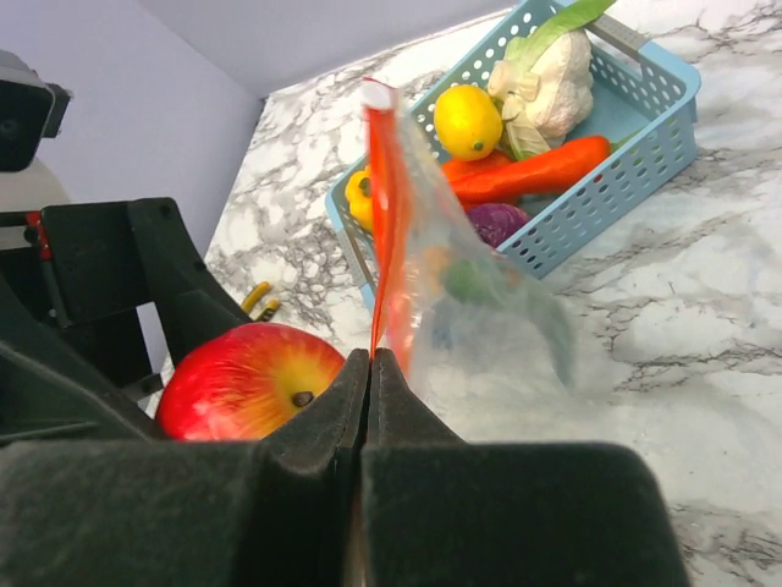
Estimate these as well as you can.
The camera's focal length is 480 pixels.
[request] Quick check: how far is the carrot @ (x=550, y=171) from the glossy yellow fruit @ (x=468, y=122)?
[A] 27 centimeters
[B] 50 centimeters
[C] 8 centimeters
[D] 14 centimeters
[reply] C
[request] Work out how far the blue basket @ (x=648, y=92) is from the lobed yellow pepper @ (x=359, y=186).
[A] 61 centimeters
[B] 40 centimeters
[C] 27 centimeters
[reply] C
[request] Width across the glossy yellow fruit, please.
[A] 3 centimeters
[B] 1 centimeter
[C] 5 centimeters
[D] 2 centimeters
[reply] C
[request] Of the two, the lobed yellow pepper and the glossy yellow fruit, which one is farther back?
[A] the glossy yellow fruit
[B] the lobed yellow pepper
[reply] B
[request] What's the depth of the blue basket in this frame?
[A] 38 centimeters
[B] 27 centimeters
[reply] A
